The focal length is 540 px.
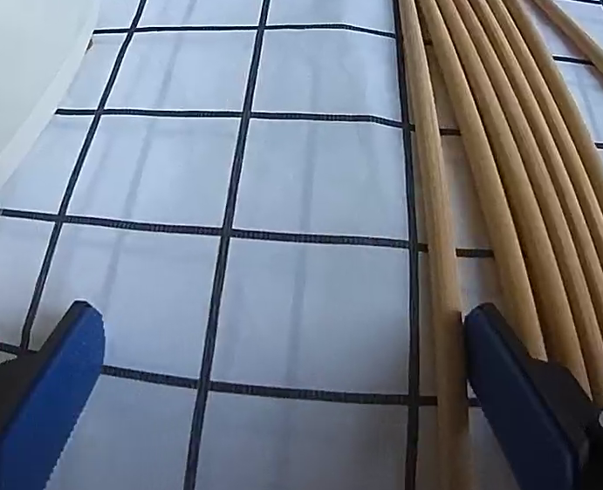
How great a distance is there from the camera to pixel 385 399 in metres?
0.116

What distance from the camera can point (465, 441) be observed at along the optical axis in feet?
0.363

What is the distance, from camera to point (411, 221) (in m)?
0.136

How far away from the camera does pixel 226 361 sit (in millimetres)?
120

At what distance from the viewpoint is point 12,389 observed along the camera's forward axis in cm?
8.1

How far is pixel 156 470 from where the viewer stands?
0.108 m

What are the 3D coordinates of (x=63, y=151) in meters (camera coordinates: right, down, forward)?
(-0.071, -0.027, 0.147)

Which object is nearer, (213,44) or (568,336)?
(568,336)

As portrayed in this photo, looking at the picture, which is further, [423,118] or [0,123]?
[423,118]

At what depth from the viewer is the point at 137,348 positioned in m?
0.121

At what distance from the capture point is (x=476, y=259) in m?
0.132

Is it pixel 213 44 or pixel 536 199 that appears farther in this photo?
pixel 213 44

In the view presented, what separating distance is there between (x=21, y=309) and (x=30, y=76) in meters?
0.060

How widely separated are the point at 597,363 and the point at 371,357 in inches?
2.21

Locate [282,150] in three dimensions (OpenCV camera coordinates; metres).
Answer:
(-0.005, -0.026, 0.147)

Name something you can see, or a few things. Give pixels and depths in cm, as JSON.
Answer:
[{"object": "checked cloth", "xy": [266, 71], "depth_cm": 16.1}]

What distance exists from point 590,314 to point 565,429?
0.180 feet

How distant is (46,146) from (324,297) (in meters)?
0.095
